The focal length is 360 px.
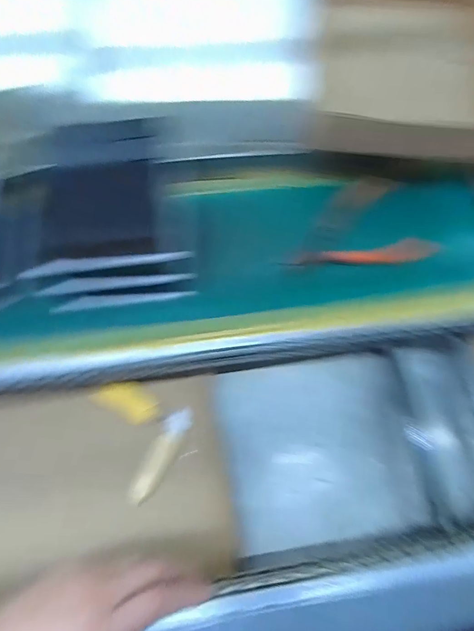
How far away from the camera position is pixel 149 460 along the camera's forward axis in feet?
1.26

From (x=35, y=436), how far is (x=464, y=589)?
46.2 centimetres

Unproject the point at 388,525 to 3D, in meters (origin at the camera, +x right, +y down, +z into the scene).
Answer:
(0.154, 0.214, 0.355)

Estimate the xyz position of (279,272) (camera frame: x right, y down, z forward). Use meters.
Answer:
(0.045, -0.045, 0.376)

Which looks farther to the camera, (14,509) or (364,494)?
(14,509)

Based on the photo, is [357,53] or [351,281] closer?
[351,281]

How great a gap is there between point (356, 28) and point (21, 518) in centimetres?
66.7

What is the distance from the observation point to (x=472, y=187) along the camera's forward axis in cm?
38.2

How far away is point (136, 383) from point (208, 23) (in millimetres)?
445

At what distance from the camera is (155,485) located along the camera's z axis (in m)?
0.38

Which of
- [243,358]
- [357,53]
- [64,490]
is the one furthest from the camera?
[64,490]

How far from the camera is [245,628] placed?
27.5cm

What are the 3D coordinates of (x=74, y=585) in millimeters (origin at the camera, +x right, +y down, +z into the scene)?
(-110, 184, 246)

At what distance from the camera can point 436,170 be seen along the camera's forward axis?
1.302 feet

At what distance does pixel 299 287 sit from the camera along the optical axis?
1.227 feet

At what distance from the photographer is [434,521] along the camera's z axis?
34.3cm

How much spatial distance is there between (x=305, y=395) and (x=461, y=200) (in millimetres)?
273

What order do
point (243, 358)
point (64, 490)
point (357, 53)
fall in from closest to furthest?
point (243, 358)
point (357, 53)
point (64, 490)

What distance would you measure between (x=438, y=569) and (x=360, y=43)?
0.51 meters

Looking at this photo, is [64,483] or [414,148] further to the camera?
[64,483]

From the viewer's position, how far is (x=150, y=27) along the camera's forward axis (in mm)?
452

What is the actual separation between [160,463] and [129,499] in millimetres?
45

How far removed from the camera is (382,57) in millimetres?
396
